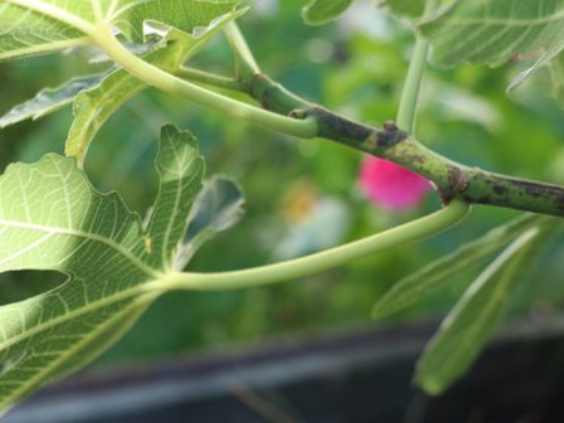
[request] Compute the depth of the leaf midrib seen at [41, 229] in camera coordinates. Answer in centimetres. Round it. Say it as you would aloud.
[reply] Fifty-three centimetres.
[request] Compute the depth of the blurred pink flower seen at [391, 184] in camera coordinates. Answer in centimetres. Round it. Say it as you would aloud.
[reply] One hundred thirteen centimetres.
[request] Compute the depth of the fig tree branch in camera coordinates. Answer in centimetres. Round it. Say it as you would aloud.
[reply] Fifty-two centimetres.
